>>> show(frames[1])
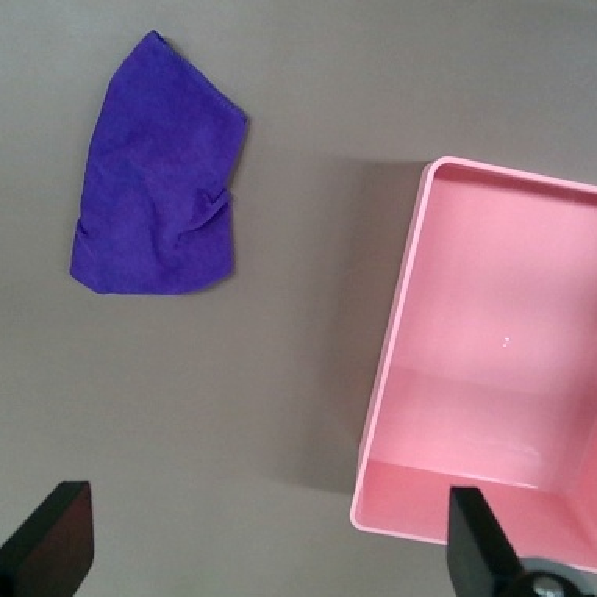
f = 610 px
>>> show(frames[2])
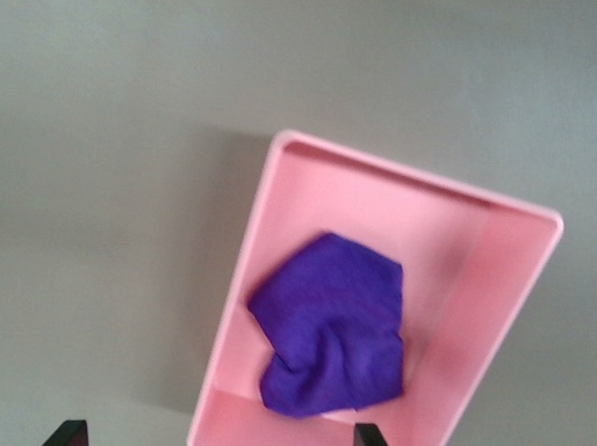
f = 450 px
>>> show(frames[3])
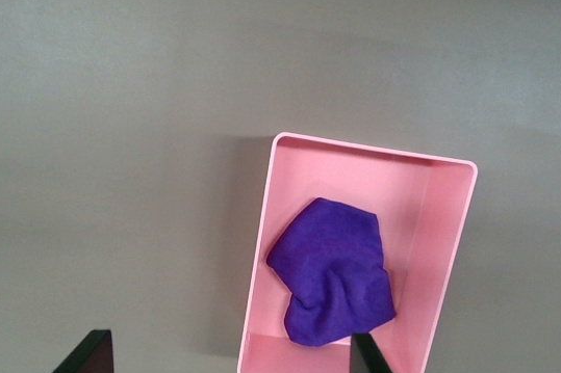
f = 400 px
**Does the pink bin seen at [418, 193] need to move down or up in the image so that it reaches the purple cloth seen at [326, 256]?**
down

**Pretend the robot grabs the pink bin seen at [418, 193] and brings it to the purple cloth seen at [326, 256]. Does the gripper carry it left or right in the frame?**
left

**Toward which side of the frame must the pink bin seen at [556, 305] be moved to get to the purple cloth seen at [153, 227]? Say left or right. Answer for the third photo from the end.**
left

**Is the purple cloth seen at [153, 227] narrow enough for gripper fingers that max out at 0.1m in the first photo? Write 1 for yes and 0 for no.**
0

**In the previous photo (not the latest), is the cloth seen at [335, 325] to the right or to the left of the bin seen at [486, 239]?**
left

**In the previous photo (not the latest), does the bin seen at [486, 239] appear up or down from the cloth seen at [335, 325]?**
up

